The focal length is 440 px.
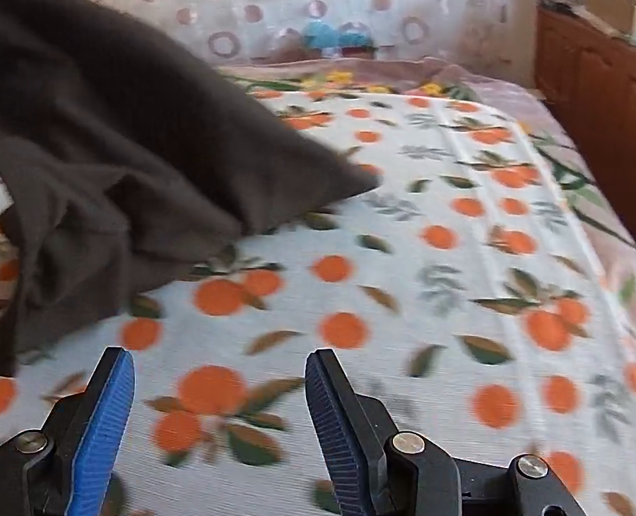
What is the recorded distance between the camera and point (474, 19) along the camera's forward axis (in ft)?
5.805

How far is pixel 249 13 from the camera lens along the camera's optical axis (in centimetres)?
182.3

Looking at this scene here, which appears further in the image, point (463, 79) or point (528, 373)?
point (463, 79)

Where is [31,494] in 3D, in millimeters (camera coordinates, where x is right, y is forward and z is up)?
(-49, 59, -45)

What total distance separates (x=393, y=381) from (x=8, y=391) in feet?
0.689

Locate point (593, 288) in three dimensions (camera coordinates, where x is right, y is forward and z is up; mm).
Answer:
(196, 262, -21)

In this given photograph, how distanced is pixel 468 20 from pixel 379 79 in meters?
0.948

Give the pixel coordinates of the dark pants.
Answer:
[110, 136]

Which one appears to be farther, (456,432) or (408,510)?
(456,432)

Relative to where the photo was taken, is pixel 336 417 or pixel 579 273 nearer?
pixel 336 417

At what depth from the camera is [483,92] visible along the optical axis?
4.059 ft

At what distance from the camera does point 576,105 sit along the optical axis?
5.081ft

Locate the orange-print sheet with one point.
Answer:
(364, 334)

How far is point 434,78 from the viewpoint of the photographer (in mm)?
1273

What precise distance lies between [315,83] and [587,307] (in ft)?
3.745

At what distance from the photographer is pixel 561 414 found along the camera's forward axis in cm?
19.5

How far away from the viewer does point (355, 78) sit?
126.1 cm

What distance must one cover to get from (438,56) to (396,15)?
0.903 feet

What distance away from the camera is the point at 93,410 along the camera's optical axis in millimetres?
86
